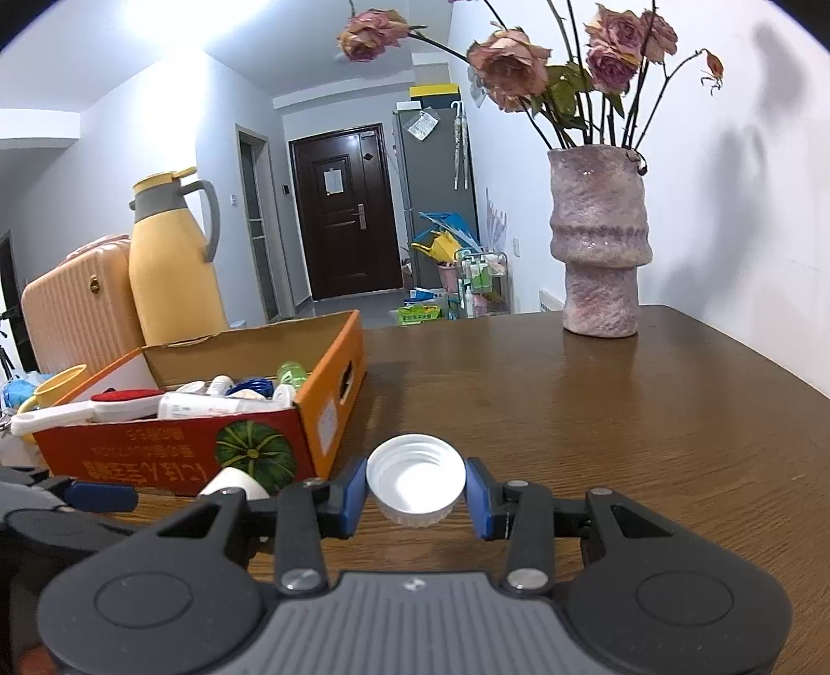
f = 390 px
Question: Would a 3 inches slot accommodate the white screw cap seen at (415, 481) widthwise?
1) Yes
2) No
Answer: 1

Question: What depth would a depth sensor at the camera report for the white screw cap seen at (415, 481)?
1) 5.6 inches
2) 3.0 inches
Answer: 1

